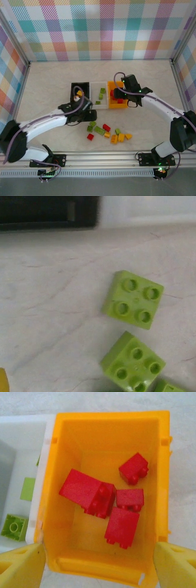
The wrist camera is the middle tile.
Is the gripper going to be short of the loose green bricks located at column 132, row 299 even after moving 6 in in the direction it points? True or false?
False.
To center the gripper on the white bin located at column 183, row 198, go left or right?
The white bin located at column 183, row 198? right.
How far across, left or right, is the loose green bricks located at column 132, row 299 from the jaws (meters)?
Roughly 0.015 m right for the loose green bricks located at column 132, row 299.
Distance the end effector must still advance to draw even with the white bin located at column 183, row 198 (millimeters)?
77 mm in the pointing direction.
